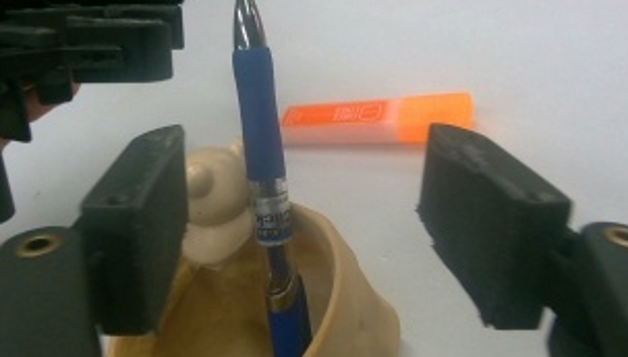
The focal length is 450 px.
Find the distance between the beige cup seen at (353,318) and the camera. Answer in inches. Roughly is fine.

Roughly 5 in.

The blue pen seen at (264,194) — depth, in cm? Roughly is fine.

It's about 13 cm away.

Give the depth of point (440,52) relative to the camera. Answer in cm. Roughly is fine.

Its depth is about 30 cm.

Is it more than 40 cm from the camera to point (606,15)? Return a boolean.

false

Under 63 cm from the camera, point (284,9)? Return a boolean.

true

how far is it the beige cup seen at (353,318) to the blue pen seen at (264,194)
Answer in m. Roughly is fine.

Around 0.04 m, point to point.

